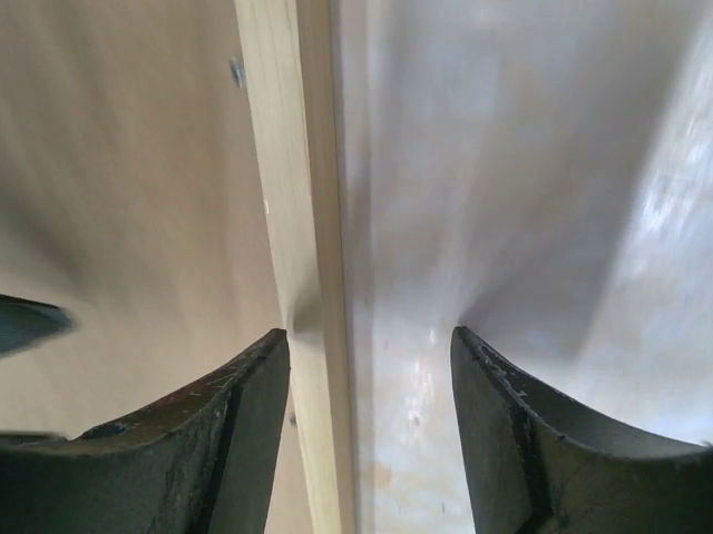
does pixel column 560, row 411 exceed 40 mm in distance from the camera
Yes

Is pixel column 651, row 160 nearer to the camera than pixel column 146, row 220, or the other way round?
Pixel column 651, row 160

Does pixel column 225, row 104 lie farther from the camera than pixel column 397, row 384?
No

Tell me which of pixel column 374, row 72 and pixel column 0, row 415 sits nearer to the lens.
Pixel column 374, row 72

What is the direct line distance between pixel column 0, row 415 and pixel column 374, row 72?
361 mm

